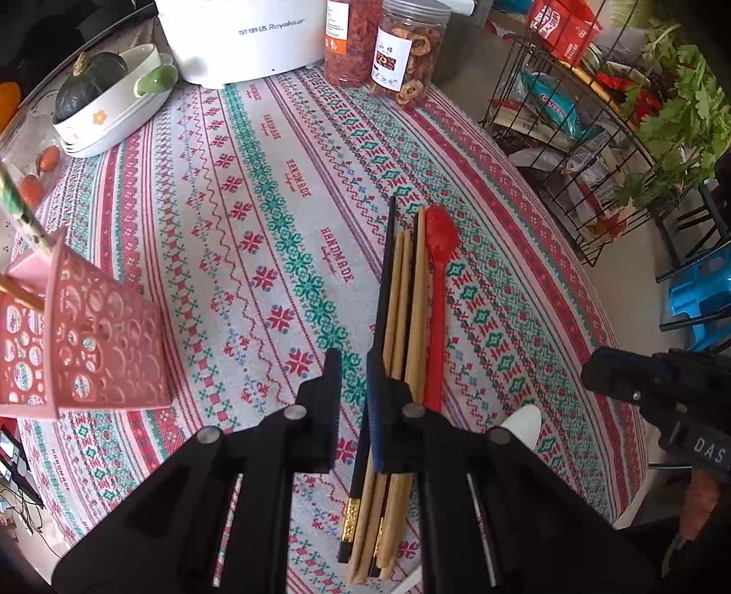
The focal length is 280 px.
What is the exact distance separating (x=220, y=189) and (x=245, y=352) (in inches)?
4.94

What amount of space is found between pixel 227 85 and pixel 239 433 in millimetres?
346

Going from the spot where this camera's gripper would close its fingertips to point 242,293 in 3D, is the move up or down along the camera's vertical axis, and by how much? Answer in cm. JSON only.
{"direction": "up", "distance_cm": 3.1}

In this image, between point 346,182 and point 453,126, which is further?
point 453,126

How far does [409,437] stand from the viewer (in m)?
0.073

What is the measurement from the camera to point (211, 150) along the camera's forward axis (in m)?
0.203

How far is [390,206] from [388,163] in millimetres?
46

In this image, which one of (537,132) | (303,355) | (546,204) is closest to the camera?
(303,355)

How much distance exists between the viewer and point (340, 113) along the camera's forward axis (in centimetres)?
22.9

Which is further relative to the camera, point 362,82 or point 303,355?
point 362,82

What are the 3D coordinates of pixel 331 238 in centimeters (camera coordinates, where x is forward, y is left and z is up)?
(18.3, 1.4, 3.2)

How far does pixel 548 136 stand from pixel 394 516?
451 millimetres

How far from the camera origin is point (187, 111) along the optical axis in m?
0.221

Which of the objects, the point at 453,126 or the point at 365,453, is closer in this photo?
the point at 365,453

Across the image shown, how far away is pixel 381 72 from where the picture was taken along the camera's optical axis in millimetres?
204

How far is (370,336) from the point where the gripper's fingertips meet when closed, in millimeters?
35

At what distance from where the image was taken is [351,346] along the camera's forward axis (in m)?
0.161

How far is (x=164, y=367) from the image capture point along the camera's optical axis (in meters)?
0.144

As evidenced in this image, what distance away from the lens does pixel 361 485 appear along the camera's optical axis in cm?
12.8

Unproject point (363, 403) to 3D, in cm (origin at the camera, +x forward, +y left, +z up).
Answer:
(15.0, -0.6, -6.6)

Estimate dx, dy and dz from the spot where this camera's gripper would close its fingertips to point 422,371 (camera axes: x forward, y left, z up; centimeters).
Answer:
(2.0, -3.9, -1.3)

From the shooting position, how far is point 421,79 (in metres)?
0.206

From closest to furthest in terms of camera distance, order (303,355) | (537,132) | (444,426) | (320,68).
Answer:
1. (444,426)
2. (303,355)
3. (320,68)
4. (537,132)

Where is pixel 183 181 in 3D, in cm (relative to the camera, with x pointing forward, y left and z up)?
(19.2, 14.1, 8.8)

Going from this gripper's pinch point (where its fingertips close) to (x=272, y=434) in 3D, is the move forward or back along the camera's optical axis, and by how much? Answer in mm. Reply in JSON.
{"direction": "back", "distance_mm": 63}

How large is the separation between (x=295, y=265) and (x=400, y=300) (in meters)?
0.069

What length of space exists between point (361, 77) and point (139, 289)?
28.2 centimetres
